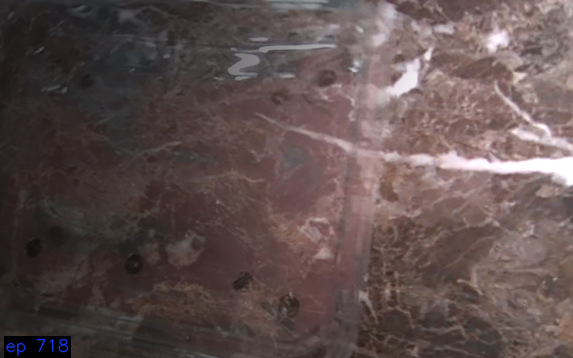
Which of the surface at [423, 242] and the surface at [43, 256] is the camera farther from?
The surface at [43, 256]
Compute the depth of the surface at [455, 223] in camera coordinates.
15.0 cm
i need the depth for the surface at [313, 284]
15.1 cm
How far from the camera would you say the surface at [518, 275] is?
14.0 cm
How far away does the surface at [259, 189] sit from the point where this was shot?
16.6 cm
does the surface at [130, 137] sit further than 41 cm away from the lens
Nope
